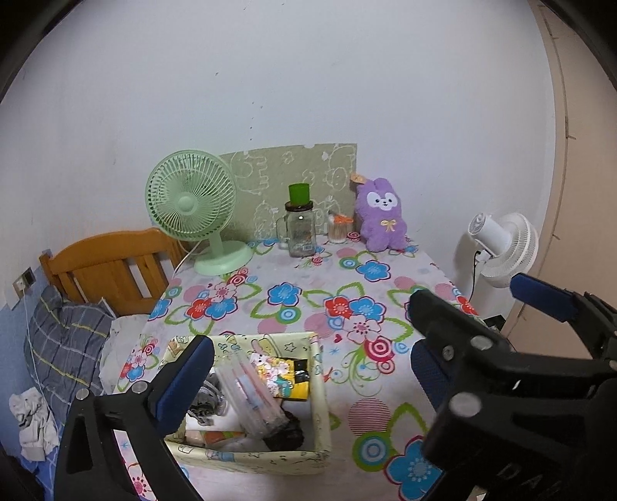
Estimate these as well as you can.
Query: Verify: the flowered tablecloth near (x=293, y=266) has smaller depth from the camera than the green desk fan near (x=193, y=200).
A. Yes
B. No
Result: B
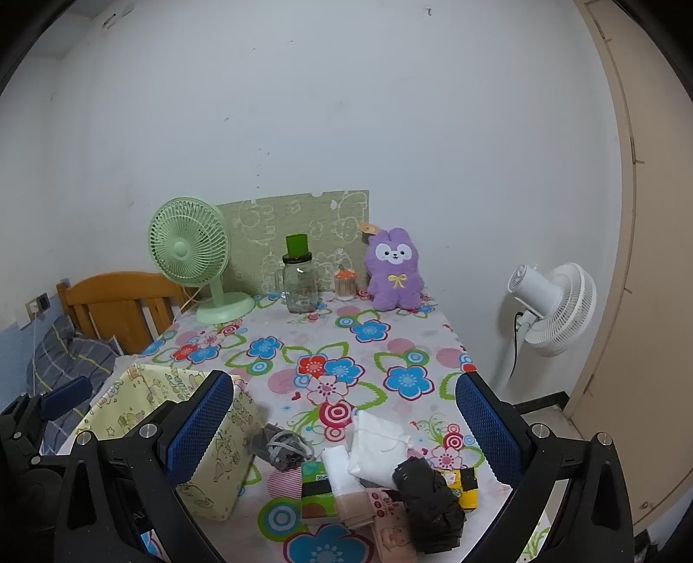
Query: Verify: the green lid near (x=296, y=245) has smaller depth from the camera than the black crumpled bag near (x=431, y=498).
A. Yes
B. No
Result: B
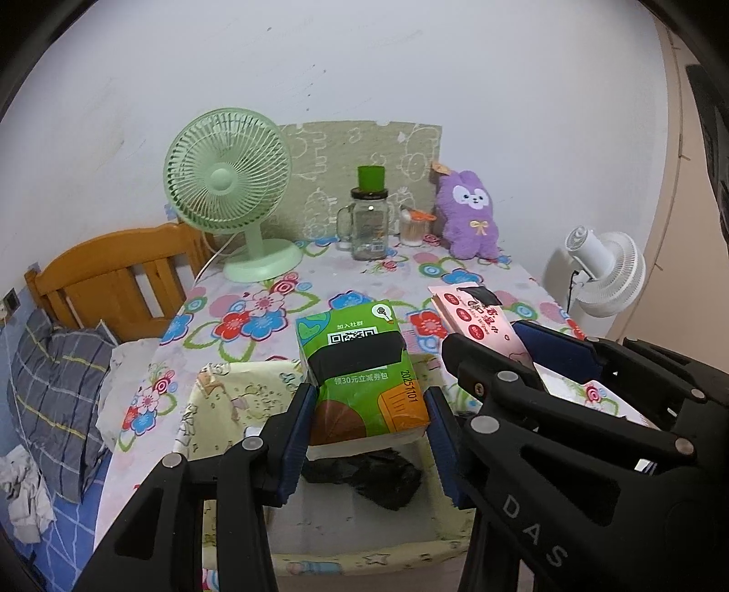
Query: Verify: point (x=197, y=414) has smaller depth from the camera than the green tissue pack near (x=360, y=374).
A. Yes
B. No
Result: B
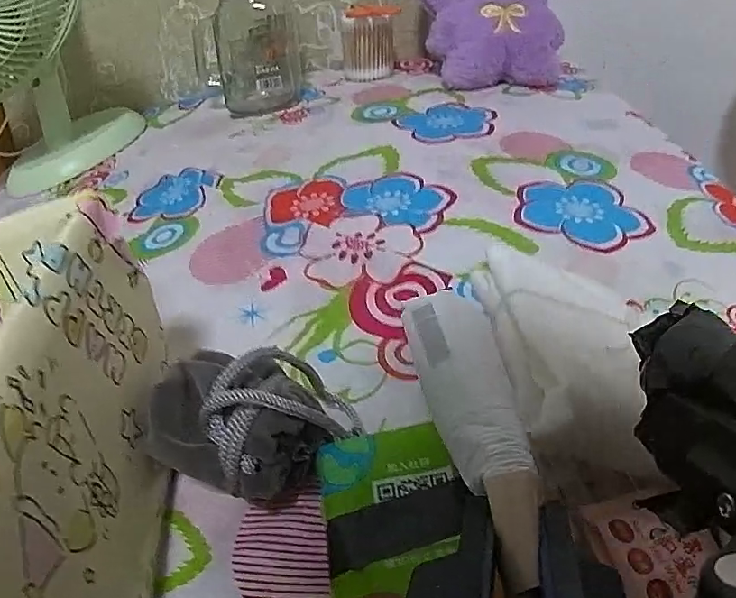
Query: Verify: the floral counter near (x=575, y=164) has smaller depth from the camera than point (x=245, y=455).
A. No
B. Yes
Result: A
